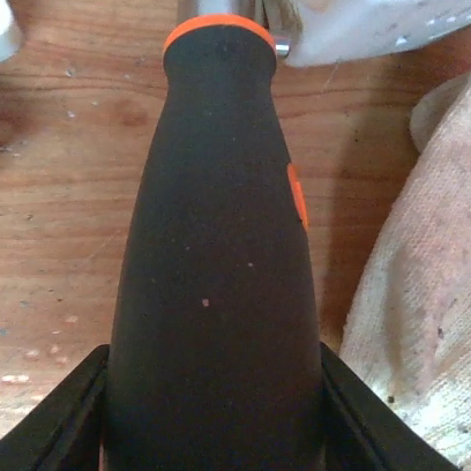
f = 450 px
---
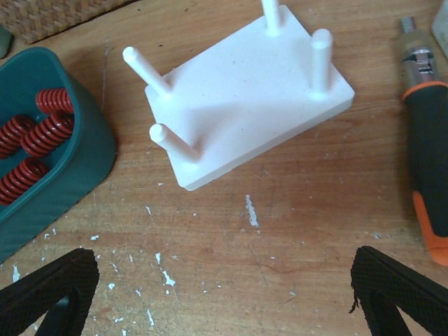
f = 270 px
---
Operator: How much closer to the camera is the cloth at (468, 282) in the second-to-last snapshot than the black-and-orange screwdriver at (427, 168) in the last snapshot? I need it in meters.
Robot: 0.039
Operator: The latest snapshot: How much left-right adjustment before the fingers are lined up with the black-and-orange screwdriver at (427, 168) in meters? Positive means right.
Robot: +0.128
